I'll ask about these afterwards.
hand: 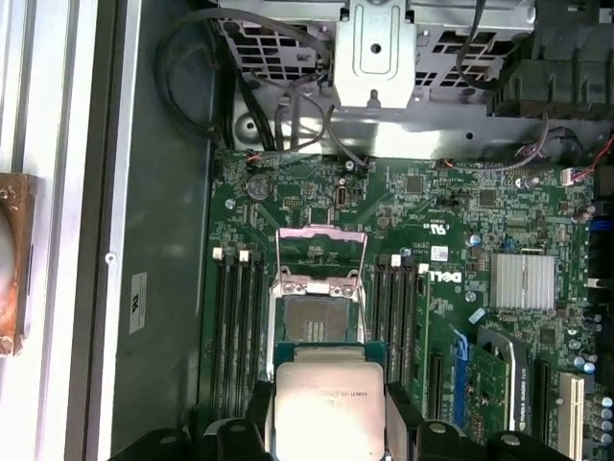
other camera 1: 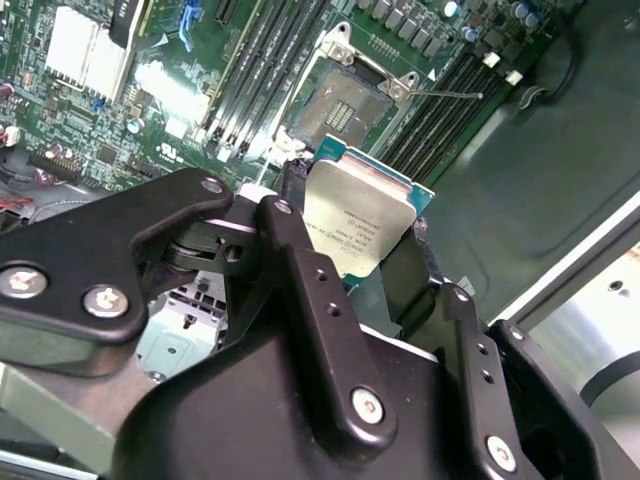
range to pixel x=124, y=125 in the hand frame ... 0.159 m
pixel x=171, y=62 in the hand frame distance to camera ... 0.202 m
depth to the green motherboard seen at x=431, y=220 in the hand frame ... 0.301 m
